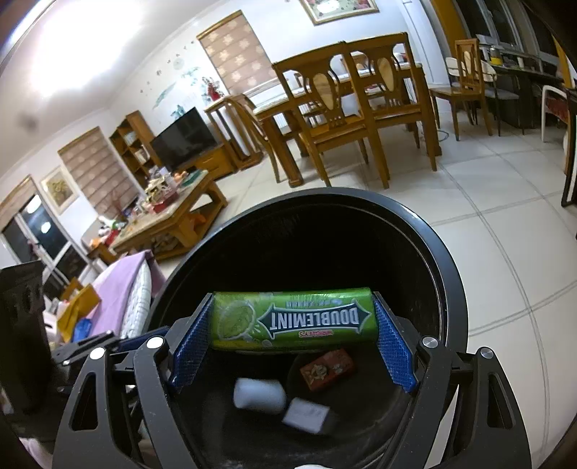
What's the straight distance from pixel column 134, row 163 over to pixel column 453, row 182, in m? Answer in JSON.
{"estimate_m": 5.197}
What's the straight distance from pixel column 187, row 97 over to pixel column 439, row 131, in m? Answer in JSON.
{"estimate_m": 3.868}
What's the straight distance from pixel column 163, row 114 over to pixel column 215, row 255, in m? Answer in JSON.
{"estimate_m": 4.477}
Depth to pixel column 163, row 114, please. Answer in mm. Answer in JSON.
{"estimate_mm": 3220}
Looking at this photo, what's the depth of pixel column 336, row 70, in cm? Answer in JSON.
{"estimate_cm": 253.8}
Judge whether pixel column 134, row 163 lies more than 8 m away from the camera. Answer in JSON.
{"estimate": false}
